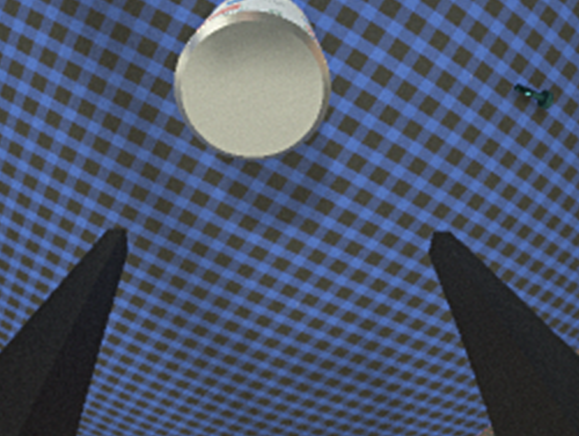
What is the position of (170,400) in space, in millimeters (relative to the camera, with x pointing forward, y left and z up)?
(507, 127, -207)

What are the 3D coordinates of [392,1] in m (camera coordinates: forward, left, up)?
(0.295, -0.072, 0.141)

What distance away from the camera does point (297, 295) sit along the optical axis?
1.392 ft

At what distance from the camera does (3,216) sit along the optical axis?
14.90 inches

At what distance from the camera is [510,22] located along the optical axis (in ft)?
0.99

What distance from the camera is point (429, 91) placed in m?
0.33

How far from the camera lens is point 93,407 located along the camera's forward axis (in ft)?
1.71

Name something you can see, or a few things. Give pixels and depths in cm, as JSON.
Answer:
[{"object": "can", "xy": [253, 77], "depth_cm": 21.1}, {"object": "bolt", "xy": [540, 98], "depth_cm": 32.4}]

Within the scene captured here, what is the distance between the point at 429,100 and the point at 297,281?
0.19 m

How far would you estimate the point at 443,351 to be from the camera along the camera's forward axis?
474 mm

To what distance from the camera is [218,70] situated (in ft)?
0.69

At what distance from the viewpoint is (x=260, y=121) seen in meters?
0.22
